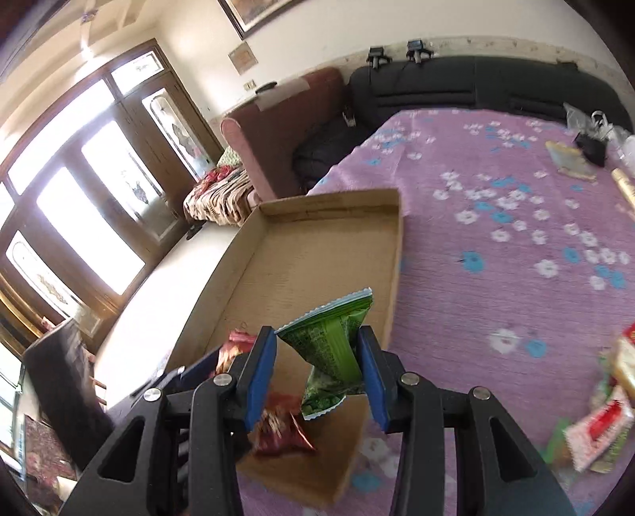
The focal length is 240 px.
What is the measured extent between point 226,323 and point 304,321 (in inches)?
7.28

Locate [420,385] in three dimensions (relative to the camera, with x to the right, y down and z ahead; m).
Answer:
(0.034, 0.038, 0.068)

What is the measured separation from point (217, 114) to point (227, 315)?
3186 millimetres

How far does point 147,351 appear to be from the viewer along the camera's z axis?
153.0cm

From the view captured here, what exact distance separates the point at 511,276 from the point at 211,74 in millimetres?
3137

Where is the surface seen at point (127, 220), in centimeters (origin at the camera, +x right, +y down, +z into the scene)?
(-215.2, -53.9, 211.6)

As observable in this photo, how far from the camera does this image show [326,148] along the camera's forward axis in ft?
3.91

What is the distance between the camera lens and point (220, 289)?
28.4 centimetres

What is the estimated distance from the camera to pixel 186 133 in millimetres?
2450

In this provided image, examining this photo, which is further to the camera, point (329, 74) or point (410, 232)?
point (329, 74)

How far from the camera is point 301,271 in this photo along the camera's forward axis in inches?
10.94

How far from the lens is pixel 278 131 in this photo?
118.3 cm

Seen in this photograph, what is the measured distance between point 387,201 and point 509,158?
0.25m

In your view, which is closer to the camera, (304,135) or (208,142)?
(304,135)

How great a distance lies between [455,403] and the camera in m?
0.06

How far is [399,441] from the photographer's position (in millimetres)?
136

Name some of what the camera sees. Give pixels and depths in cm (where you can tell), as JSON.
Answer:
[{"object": "desk", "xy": [495, 198], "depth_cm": 23.5}, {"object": "notebook", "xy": [572, 160]}, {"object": "green packet", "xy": [331, 349], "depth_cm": 11.0}]

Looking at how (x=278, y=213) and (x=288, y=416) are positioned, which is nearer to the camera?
(x=288, y=416)
